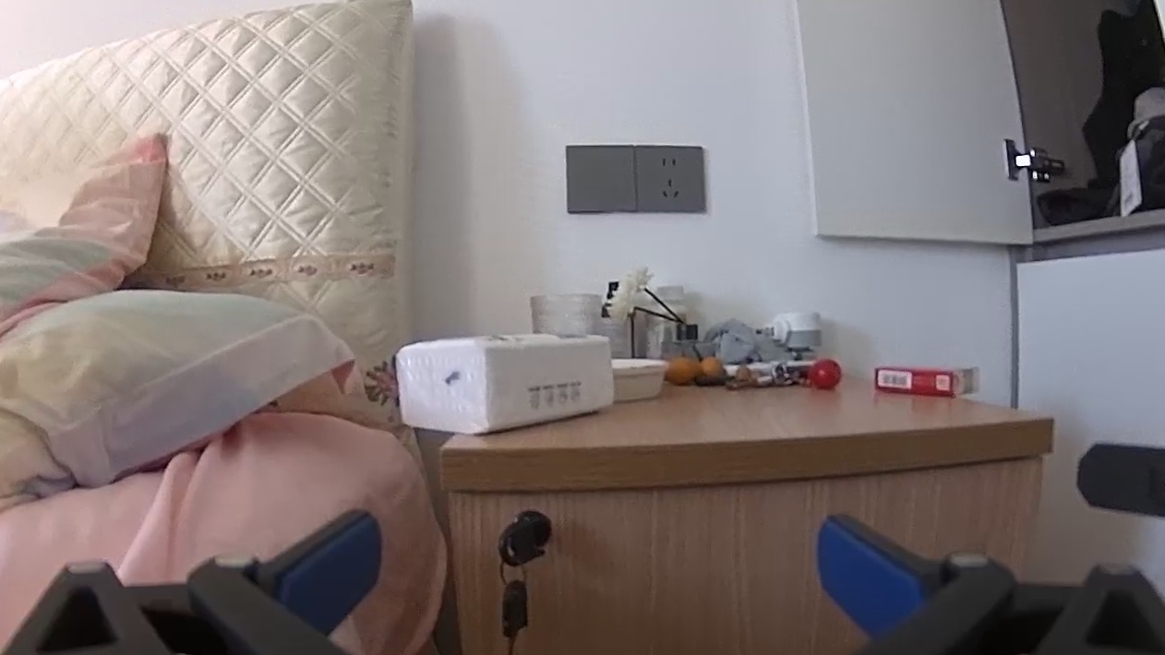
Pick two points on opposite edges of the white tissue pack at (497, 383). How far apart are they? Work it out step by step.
Physical size: about 15.9 cm
Opposite edges: (399, 390), (612, 376)
Size in the image = sqrt((612 - 399)^2 + (390 - 376)^2) = 213 px
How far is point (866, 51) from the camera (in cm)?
82.3
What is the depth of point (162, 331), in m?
0.39
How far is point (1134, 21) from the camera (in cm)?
75.1
